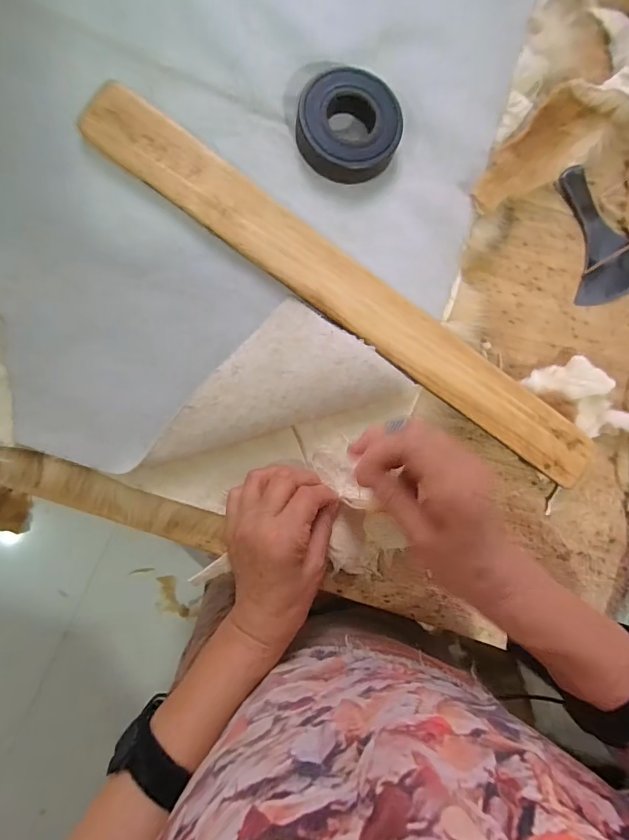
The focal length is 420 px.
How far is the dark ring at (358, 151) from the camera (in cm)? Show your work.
Opposite edges: (349, 66), (349, 184)
Physical size ~ 10.0 cm
Size in pixels = 184 - 66 = 118 px
Distance = focal length * physical size / size in pixels = 420 * 10.0 / 118 = 35.6 cm
